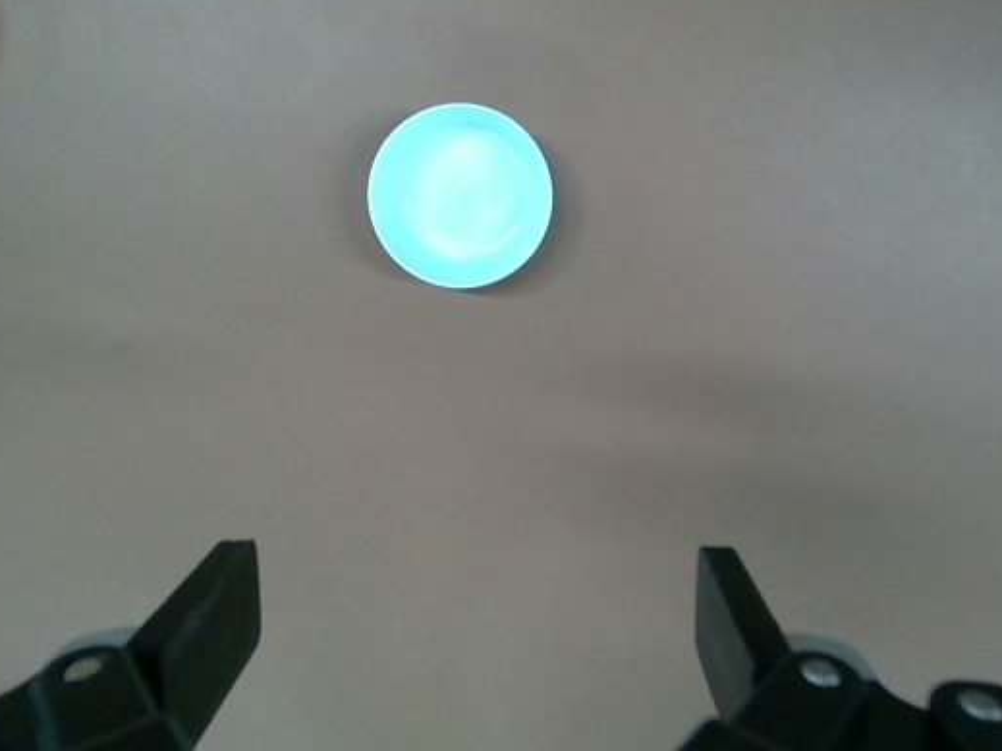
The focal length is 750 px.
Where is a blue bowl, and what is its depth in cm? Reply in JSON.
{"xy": [460, 195], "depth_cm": 52.4}
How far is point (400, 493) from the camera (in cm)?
56.3
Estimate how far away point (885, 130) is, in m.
0.532
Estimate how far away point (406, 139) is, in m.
0.498
